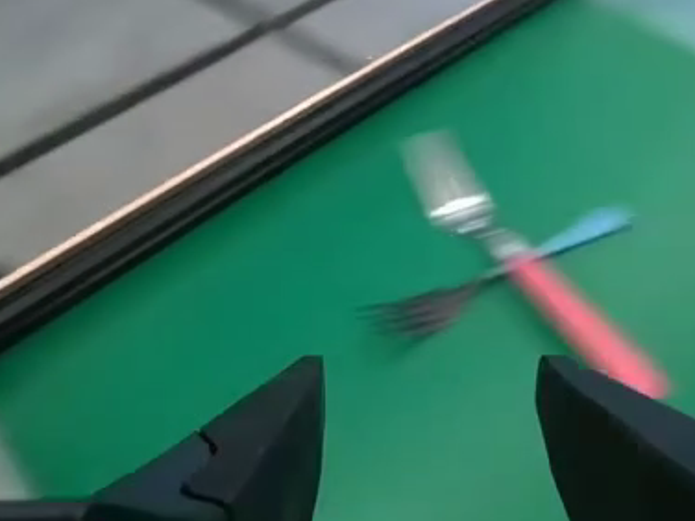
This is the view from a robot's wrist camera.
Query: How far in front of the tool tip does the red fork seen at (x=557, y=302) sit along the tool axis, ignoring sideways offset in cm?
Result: approximately 17.6 cm
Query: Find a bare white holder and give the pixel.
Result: no bare white holder visible
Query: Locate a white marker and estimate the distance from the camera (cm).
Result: not in frame
